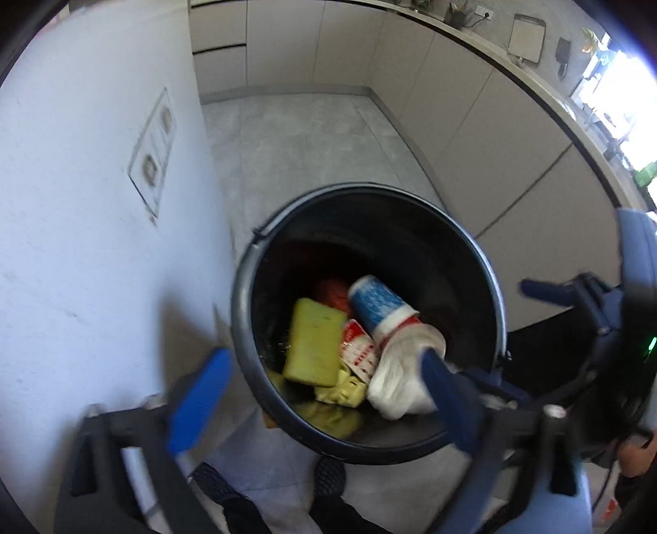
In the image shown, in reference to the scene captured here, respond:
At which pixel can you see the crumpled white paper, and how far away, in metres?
(400, 376), 0.246 metres

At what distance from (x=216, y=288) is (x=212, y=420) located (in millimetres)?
293

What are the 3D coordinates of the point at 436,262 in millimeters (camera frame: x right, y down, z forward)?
(130, -20, 261)

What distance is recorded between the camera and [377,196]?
8.84 inches

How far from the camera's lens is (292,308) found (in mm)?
347

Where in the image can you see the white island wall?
(95, 206)

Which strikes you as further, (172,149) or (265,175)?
(265,175)

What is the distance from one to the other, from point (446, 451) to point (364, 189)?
3.366 feet

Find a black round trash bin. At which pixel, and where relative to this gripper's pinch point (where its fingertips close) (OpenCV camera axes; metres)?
(484, 263), offset (0.160, -0.051, 0.077)

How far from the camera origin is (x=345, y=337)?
32.4 centimetres

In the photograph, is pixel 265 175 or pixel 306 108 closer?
pixel 265 175

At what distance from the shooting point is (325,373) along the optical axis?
0.928 feet

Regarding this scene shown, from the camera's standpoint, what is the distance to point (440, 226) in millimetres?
228

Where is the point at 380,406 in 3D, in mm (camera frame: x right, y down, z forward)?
(63, 134, 237)

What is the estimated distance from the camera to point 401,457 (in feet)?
0.447

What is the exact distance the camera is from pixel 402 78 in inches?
41.50

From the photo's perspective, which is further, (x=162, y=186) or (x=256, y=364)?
(x=162, y=186)

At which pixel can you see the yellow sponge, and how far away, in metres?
[314,343], 0.294 metres

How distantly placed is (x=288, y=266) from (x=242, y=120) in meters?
1.382

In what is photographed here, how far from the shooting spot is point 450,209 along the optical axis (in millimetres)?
1089

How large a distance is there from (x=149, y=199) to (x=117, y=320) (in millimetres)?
139
